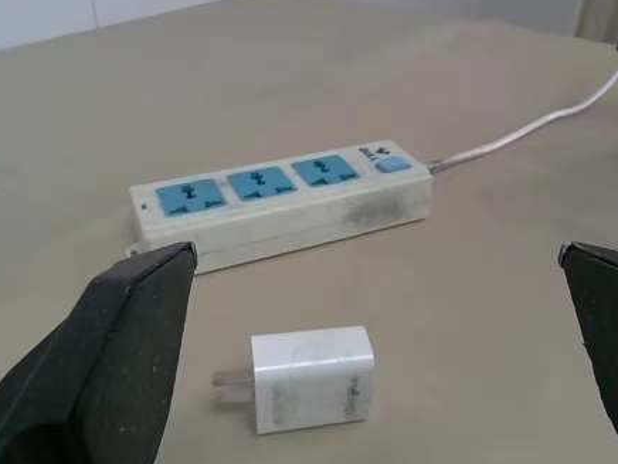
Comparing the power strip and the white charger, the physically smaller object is the white charger.
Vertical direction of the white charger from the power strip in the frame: down
